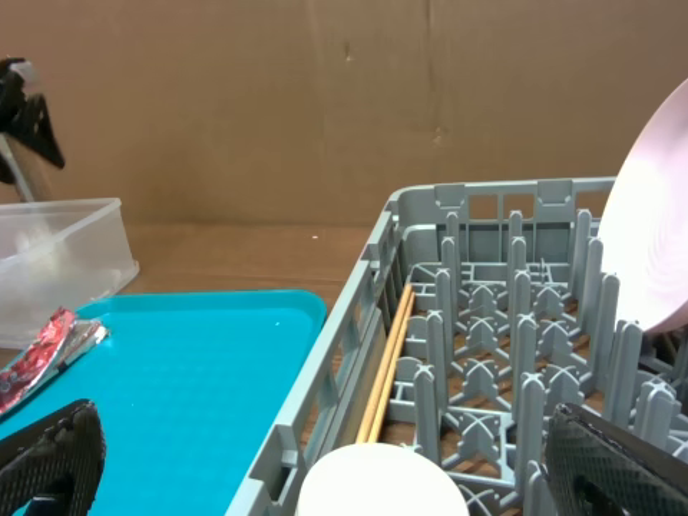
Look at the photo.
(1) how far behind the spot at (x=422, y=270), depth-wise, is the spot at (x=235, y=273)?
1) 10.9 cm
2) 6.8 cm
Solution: 1
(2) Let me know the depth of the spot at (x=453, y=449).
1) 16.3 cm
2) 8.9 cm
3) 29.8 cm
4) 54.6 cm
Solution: 3
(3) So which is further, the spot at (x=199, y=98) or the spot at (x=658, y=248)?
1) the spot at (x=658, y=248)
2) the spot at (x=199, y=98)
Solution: 2
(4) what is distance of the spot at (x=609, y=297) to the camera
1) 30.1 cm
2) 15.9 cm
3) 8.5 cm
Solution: 1
